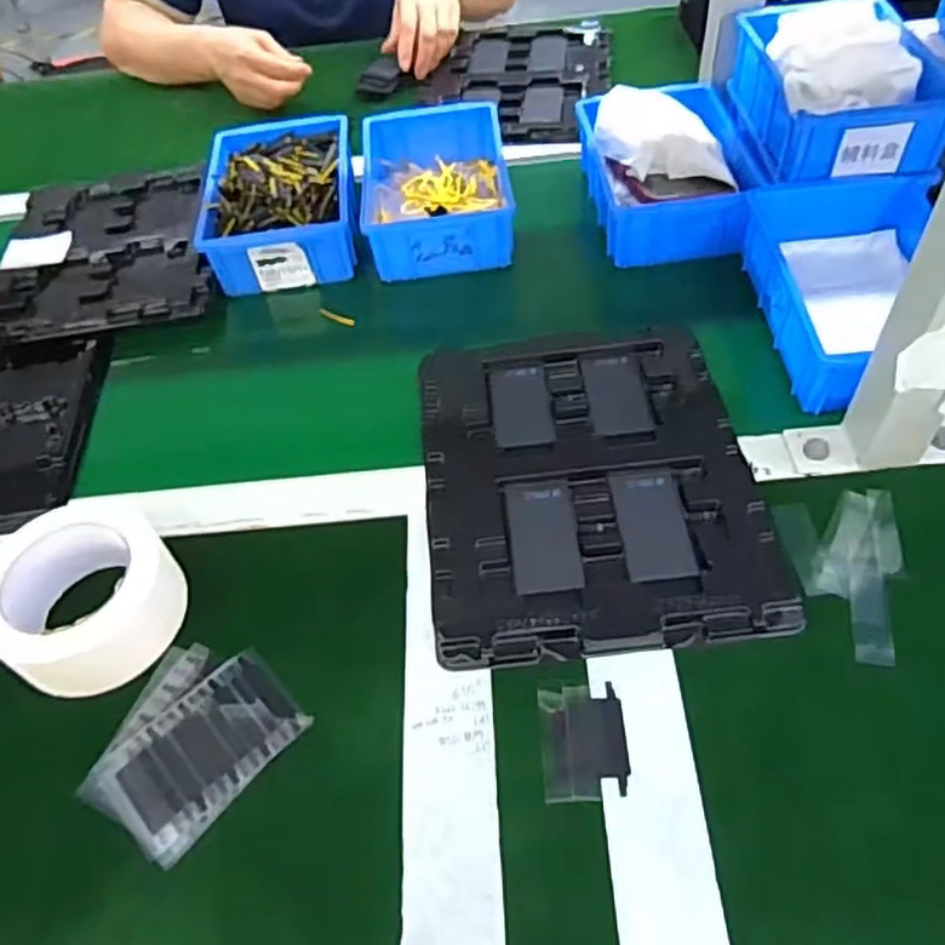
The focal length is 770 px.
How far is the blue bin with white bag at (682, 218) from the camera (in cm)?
73.1
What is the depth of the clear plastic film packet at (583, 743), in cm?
43.6
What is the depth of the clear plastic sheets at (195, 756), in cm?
45.7
